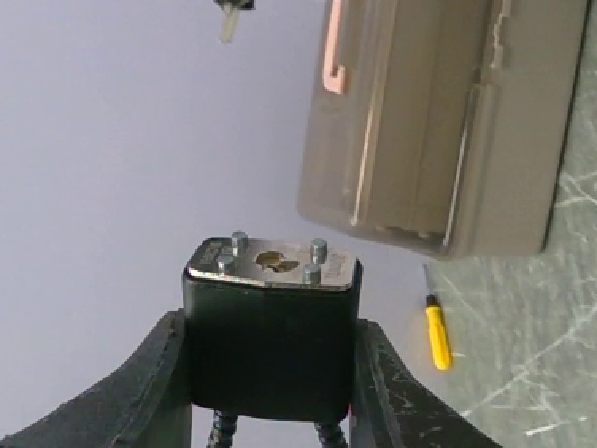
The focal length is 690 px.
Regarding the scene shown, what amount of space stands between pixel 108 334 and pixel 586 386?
49.5 centimetres

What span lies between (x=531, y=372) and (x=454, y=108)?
27.4 cm

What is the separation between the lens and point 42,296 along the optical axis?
75.4cm

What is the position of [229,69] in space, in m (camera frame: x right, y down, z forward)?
(-0.093, -0.209, 0.944)

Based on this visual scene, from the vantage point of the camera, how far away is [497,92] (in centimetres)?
63.7

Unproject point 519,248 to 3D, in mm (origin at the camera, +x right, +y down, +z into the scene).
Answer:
(218, 25, 669)

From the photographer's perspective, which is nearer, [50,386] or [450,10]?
[450,10]

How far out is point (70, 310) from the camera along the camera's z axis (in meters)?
0.76

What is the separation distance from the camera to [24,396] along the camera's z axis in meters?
0.71

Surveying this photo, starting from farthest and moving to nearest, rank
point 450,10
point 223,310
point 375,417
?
point 450,10 > point 223,310 > point 375,417

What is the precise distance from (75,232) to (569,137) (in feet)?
1.79

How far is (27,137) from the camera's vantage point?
0.82 meters

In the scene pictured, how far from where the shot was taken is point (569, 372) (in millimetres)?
626

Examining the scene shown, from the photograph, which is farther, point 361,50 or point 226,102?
point 226,102

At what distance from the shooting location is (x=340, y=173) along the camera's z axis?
67.3 cm

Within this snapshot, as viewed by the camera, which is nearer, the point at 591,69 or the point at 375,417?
the point at 375,417

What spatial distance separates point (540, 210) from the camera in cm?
67.1

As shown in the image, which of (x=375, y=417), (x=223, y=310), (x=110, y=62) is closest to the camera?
(x=375, y=417)

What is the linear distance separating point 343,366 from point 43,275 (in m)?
0.70

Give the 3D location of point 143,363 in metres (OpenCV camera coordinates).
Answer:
(-0.025, 0.023, 0.112)

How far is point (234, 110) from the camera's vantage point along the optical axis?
92.1 cm

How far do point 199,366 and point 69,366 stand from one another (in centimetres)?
65.7

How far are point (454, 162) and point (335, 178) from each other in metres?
0.12
